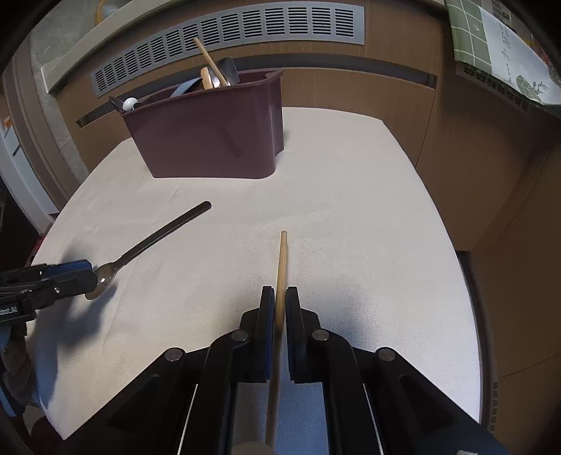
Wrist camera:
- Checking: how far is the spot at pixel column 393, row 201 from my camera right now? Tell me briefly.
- The camera is separated from the spot at pixel column 393, row 201 by 190mm.
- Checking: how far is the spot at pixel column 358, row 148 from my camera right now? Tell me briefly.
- The camera is separated from the spot at pixel column 358, row 148 by 255mm.
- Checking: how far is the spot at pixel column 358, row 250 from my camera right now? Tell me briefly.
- The camera is separated from the spot at pixel column 358, row 250 by 159mm.
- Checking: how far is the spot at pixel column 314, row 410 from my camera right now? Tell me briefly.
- The camera is separated from the spot at pixel column 314, row 410 by 93mm.
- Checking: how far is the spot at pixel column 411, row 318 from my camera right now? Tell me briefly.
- The camera is separated from the spot at pixel column 411, row 318 by 121mm.
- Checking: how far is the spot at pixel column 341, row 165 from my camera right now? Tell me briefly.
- The camera is separated from the spot at pixel column 341, row 165 by 231mm.
